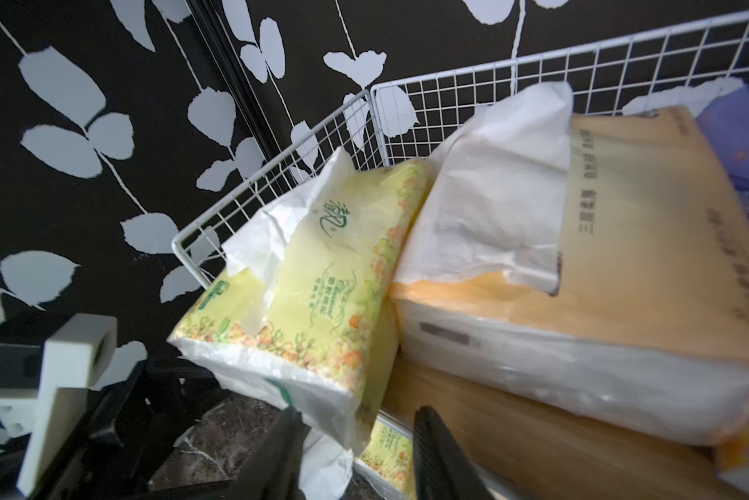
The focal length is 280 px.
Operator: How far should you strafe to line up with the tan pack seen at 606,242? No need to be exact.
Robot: right: 8 centimeters
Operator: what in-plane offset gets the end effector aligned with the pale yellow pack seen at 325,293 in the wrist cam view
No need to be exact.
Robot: left: 1 centimeter and up: 3 centimeters
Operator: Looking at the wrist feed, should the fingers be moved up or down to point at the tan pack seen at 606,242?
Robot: up
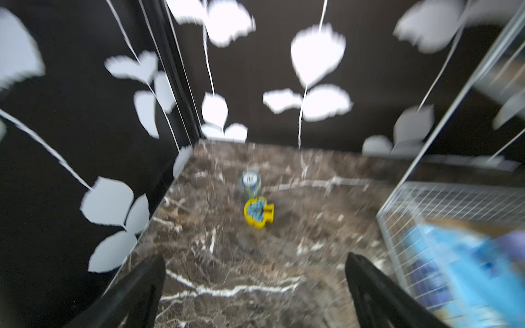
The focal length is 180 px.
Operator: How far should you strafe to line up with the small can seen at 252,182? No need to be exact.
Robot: left: 1 centimeter
